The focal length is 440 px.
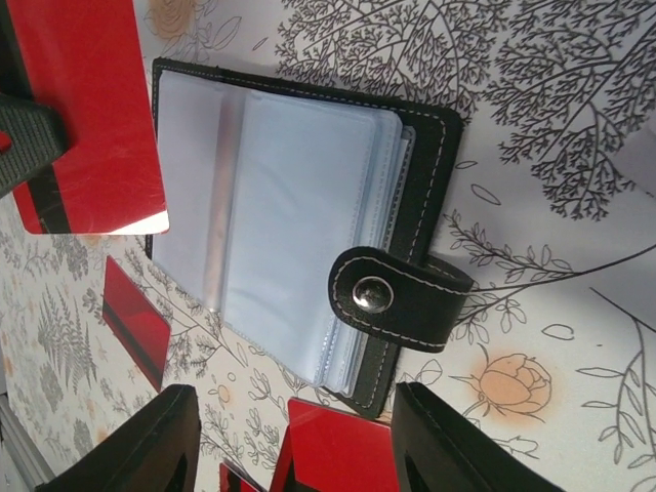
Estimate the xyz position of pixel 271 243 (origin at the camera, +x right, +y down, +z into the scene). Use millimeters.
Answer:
(-21, -1, 160)

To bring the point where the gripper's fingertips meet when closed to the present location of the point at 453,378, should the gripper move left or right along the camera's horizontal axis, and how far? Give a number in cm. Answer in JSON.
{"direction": "right", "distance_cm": 4.3}

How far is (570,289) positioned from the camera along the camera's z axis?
0.11 metres

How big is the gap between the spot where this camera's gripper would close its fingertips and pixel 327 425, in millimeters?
83

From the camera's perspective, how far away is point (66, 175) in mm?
139

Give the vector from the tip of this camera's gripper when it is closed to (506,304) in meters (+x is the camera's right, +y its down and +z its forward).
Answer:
(0.053, -0.019, 0.026)

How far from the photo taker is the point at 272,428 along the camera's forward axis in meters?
0.20

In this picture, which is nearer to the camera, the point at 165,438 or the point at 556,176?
the point at 165,438

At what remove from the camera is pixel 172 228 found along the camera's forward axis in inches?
8.11

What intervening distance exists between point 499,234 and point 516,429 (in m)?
0.05

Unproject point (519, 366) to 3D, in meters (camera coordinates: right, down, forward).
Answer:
(0.051, 0.032, 0.121)

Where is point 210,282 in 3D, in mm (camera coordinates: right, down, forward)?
(-51, 16, 187)

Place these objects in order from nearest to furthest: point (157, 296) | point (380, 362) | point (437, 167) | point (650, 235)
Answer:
point (650, 235) < point (437, 167) < point (380, 362) < point (157, 296)

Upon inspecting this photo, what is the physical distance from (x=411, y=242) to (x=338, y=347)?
0.04 m

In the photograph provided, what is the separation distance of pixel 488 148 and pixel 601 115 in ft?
0.08

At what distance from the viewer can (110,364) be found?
31.2 centimetres

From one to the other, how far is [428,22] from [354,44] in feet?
0.08

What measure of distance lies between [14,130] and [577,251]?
160 millimetres

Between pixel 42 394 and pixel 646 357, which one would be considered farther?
pixel 42 394

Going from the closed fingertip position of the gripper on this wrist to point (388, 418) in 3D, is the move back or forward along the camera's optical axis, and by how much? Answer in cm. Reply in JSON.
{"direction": "forward", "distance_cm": 5.7}

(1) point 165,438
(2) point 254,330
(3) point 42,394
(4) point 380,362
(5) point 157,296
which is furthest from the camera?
(3) point 42,394

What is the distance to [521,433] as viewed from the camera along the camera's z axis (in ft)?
0.41

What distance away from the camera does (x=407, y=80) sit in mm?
131

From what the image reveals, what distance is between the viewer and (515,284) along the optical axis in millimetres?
119

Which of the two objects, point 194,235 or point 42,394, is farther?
point 42,394

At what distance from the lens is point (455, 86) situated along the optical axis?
12.2 centimetres

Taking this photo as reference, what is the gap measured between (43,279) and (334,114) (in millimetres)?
380
